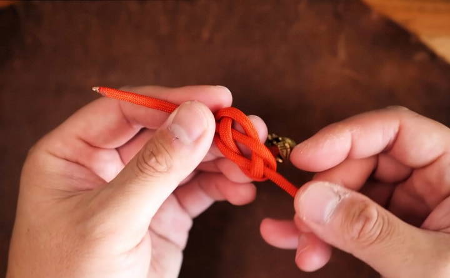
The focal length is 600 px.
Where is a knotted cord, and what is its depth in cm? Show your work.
Location: (222, 138)
Endpoints: (94, 87), (297, 188)
Size in pixels = √((297 − 94)² + (188 − 87)²) = 227 px
Real size ≈ 10.3 cm
Distance = focal length × real size / size in pixels = 600 × 10.3 / 227 = 27.2 cm
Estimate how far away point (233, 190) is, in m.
0.312
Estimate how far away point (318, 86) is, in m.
0.355
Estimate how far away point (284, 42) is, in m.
0.361
